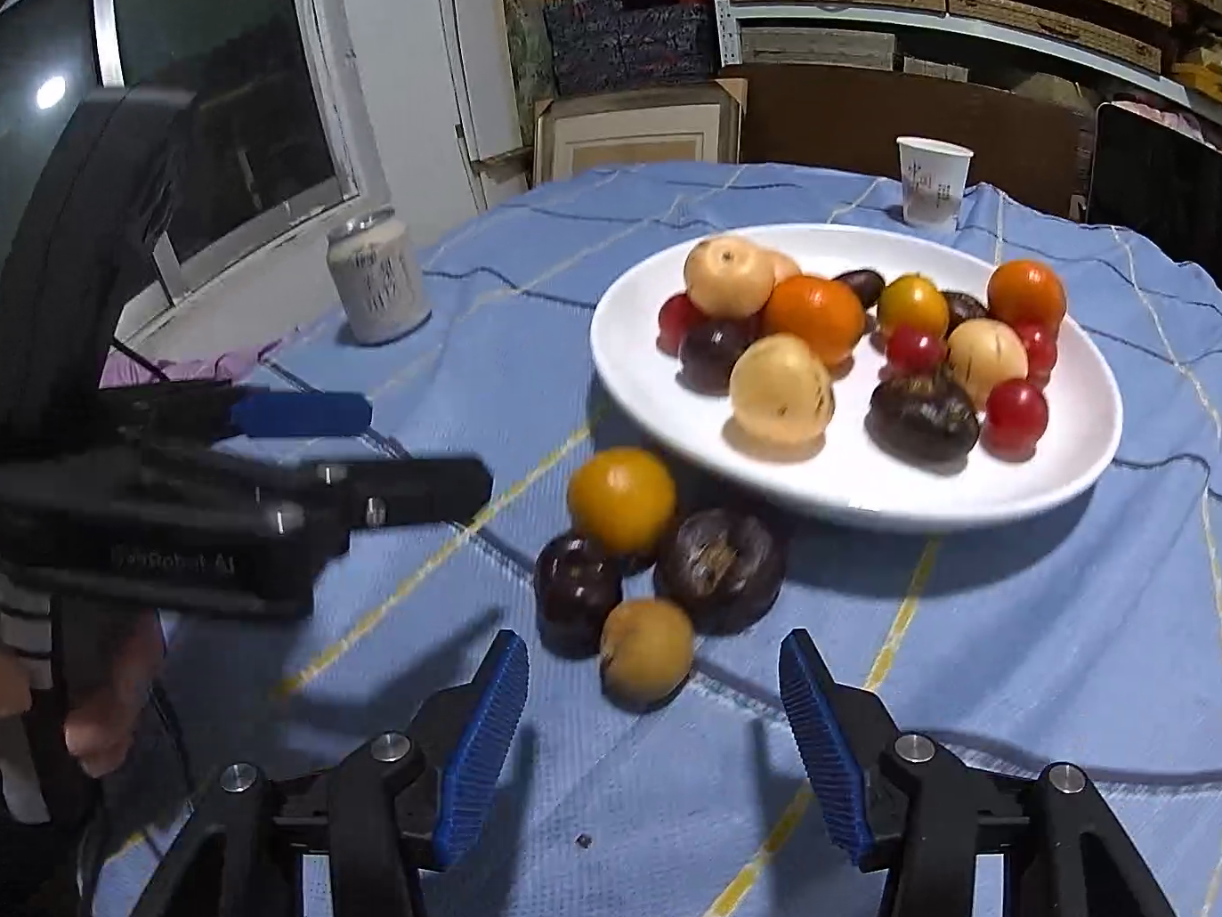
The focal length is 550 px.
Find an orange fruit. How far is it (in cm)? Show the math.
Pixel: (620, 499)
Edges: (593, 538), (654, 455)
Apparent size = √((654 − 593)² + (538 − 455)²) = 103 px
Physical size ≈ 3.5 cm
Depth = focal length × physical size ÷ apparent size = 550 × 3.5 ÷ 103 = 18.7 cm
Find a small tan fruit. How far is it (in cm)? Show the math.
Pixel: (646, 641)
Edges: (600, 652), (694, 656)
Apparent size = √((694 − 600)² + (656 − 652)²) = 94 px
Physical size ≈ 2.6 cm
Depth = focal length × physical size ÷ apparent size = 550 × 2.6 ÷ 94 = 15.2 cm
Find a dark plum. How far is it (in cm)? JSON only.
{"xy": [578, 581], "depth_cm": 15.9}
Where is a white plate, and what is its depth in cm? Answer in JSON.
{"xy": [1071, 448], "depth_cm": 18.1}
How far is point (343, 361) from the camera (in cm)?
34.4
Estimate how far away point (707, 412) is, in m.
0.233
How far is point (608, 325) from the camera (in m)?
0.244
